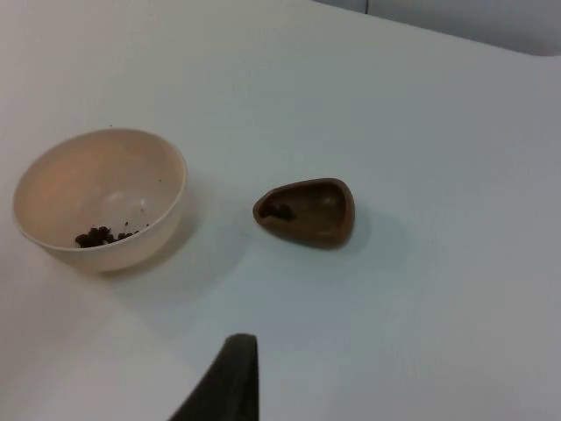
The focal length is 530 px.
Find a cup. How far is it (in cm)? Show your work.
Position in the image: (307, 211)
Edges: (252, 213), (354, 213)
Apparent size = 354 - 252 = 102 px
Real size ~ 9.3 cm
Distance = focal length * real size / apparent size = 530 * 9.3 / 102 = 48.3 cm
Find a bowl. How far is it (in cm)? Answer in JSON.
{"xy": [101, 197], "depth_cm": 52.5}
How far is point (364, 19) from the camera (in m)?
0.755
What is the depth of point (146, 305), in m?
0.454
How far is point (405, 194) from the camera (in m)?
0.528
